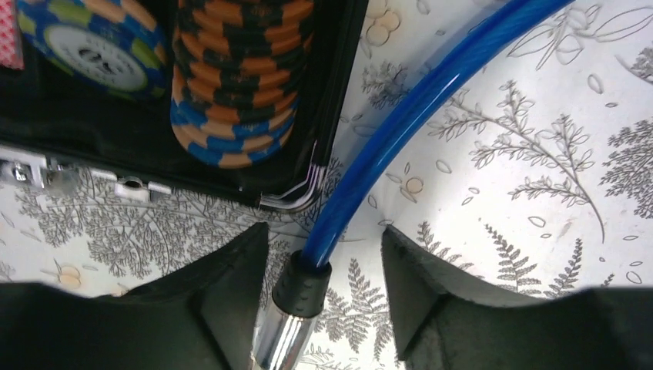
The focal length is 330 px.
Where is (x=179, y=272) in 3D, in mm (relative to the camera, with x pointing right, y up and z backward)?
(-40, -23, -89)

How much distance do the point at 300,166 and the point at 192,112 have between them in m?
0.036

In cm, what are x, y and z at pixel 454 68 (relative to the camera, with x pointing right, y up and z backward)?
(4.4, 4.2, -11.4)

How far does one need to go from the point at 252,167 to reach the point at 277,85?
0.086ft

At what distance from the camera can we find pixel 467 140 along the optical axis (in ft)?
0.441

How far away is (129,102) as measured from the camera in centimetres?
11.4

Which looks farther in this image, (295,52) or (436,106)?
(436,106)

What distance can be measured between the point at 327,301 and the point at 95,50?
140 millimetres

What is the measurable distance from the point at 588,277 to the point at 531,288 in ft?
0.086

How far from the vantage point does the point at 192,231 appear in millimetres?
157

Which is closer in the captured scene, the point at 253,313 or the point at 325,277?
the point at 253,313

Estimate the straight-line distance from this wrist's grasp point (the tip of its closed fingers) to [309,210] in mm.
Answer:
11

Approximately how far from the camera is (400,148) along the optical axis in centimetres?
12.5

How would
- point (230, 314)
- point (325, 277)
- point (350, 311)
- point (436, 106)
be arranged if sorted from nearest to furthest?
point (230, 314) → point (436, 106) → point (325, 277) → point (350, 311)

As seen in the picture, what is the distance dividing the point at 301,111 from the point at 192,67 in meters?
0.034

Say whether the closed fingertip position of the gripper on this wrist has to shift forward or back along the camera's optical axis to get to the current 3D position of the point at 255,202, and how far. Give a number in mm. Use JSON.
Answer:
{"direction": "back", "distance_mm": 43}

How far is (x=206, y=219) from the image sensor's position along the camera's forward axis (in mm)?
154

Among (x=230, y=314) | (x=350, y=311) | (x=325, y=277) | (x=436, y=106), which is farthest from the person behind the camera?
(x=350, y=311)

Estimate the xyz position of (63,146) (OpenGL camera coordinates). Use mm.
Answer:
(-84, 13, -104)

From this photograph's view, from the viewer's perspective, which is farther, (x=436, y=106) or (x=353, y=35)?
(x=436, y=106)

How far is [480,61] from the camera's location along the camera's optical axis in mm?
114

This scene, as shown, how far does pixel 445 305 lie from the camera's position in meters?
0.068

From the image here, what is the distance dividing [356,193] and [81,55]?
10.1 cm

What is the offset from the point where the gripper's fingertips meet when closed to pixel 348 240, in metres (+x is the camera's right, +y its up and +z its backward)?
(0.012, -0.005, -0.006)

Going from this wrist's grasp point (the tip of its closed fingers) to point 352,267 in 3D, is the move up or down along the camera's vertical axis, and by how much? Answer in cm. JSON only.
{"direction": "down", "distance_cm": 2.0}

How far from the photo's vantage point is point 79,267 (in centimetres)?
16.8

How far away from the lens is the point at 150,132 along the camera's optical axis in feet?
0.348
